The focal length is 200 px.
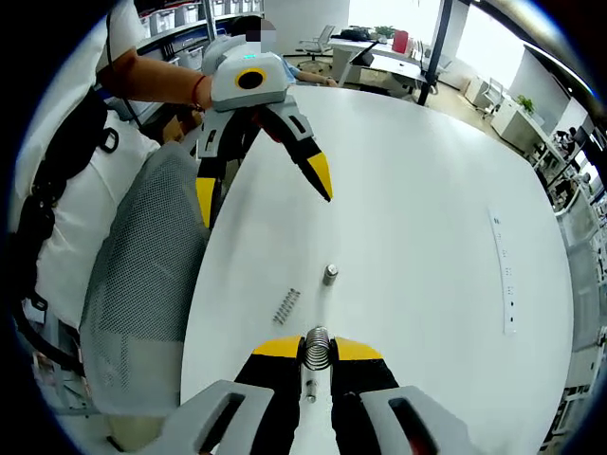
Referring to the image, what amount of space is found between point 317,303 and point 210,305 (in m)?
0.160

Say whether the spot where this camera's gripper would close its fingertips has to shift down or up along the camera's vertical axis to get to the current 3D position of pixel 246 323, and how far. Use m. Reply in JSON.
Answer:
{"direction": "down", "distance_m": 0.052}

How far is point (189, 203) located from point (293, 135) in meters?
0.221

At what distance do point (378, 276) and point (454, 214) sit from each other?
0.222 meters

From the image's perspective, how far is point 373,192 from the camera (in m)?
0.346

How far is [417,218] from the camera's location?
1.065ft

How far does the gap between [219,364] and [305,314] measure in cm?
15.0

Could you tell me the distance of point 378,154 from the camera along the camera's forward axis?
39.0cm

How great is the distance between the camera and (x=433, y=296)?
26.7 centimetres

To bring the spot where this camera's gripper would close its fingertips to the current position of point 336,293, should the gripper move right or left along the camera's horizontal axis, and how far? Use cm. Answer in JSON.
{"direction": "right", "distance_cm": 3.0}

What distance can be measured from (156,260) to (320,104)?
0.556 m

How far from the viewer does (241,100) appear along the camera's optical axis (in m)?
0.154

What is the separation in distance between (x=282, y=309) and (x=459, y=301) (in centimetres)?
28.8

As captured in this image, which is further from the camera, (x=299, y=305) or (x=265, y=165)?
(x=265, y=165)

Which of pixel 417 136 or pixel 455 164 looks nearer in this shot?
pixel 455 164

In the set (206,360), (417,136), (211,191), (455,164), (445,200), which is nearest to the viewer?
(211,191)

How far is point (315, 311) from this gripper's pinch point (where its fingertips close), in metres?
0.142

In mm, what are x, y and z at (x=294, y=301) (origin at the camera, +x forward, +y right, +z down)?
(269, -24, 82)

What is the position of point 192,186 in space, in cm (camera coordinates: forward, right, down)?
(29.0, -20.4, -9.6)

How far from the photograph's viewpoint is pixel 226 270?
28.7cm

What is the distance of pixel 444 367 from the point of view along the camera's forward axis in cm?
21.8

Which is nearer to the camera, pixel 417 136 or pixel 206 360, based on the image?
pixel 206 360

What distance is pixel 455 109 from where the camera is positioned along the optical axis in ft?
6.732

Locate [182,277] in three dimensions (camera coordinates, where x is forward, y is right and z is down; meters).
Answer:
(0.285, -0.217, 0.058)

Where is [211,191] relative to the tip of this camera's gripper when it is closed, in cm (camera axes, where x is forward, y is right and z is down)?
(4.2, -9.8, -11.0)

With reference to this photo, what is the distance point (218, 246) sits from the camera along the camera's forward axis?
30.3 centimetres

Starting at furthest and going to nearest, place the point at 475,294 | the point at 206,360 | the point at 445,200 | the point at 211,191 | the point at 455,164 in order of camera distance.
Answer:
the point at 455,164 → the point at 445,200 → the point at 475,294 → the point at 206,360 → the point at 211,191
